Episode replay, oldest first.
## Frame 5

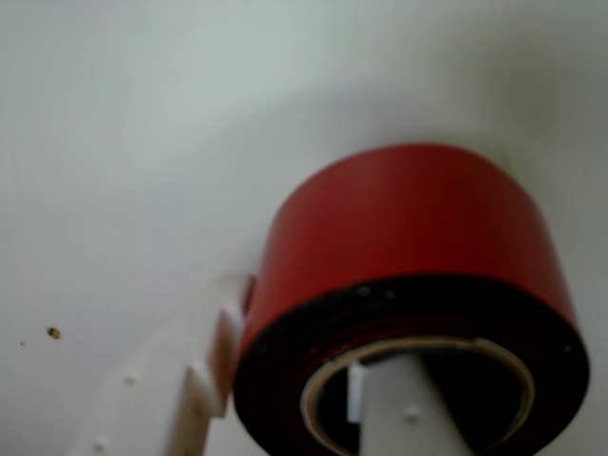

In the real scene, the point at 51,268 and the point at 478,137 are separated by 7 in, point to point.
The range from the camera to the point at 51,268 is 4 in.
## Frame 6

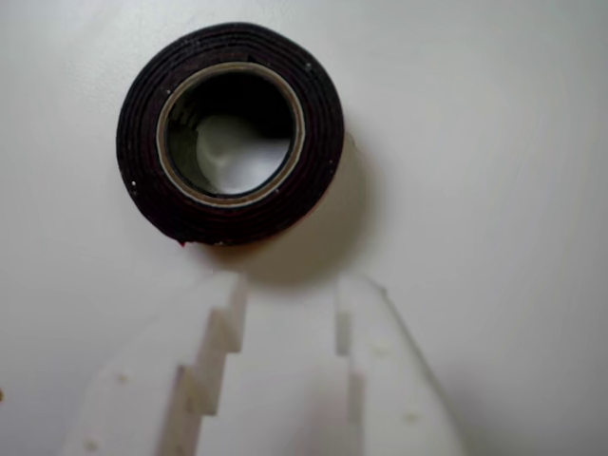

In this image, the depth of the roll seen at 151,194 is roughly 6 in.
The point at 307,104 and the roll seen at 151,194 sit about 4 in from each other.
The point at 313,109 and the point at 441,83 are 4 in apart.
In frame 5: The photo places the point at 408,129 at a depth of 3 in.
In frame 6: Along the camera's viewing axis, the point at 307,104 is 5 in out.
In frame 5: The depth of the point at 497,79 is 3 in.
